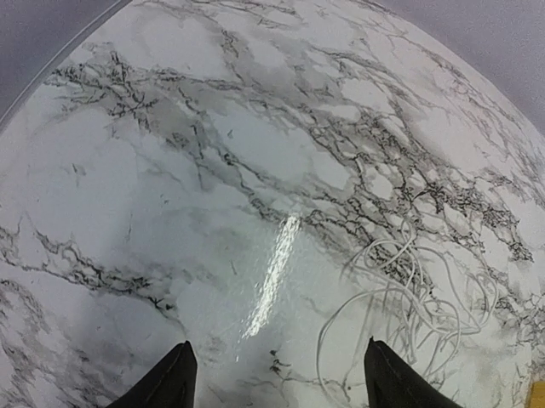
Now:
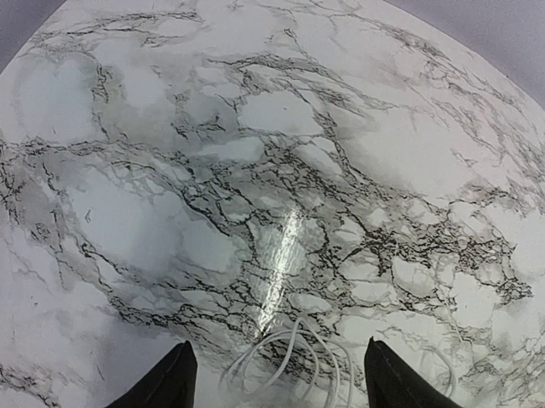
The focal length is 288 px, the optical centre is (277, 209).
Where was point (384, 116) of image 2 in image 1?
[430, 111]
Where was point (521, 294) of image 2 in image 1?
[525, 257]
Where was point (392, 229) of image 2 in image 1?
[442, 184]
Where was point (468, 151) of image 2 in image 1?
[484, 147]
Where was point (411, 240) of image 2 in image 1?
[453, 195]
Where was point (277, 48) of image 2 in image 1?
[358, 50]
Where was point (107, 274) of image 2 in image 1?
[249, 179]
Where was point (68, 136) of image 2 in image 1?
[204, 73]
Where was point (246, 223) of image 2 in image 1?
[355, 159]
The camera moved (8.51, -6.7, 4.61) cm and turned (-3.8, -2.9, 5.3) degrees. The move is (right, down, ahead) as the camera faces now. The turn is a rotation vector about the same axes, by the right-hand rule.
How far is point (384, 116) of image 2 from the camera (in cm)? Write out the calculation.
In image 1: (430, 111)
Lens distortion: too large to triangulate
Depth: about 21.3 cm
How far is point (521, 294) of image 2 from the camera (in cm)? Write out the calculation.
In image 1: (525, 257)
Lens distortion: too large to triangulate
Depth: about 19.4 cm
